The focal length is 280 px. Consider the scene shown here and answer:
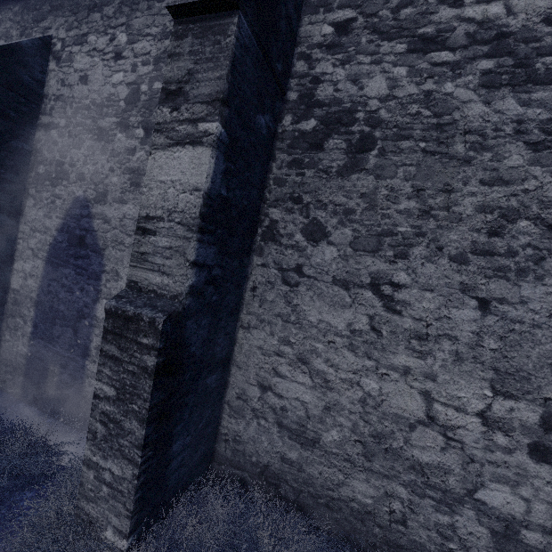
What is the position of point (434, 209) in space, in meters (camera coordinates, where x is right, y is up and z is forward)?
(1.47, 0.62, 2.67)

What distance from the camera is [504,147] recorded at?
2.50 meters

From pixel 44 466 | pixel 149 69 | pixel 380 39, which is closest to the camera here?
pixel 380 39

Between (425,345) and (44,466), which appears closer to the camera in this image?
(425,345)

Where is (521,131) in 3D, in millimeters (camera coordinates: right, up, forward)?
(2111, 1245, 2467)

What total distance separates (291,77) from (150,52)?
2.23 meters

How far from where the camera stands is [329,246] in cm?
298

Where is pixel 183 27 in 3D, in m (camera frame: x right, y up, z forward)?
(-0.77, 2.08, 2.38)

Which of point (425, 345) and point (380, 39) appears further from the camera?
point (380, 39)

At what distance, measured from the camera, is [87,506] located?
2364mm

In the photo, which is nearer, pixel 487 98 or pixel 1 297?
pixel 487 98

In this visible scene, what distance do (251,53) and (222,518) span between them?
4.31 meters

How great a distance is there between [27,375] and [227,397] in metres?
3.60

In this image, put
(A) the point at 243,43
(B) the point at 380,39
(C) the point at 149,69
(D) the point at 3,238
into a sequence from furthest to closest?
(D) the point at 3,238, (C) the point at 149,69, (B) the point at 380,39, (A) the point at 243,43

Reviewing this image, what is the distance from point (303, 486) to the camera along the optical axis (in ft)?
9.72

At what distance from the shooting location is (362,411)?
2798mm

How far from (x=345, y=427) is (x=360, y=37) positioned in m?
3.99

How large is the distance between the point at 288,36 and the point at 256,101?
97 centimetres

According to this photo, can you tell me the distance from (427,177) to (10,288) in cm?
633

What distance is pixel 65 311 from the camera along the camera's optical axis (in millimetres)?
4269

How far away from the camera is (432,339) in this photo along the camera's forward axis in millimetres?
2624

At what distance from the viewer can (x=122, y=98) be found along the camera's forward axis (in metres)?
4.06

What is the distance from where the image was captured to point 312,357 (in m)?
2.99
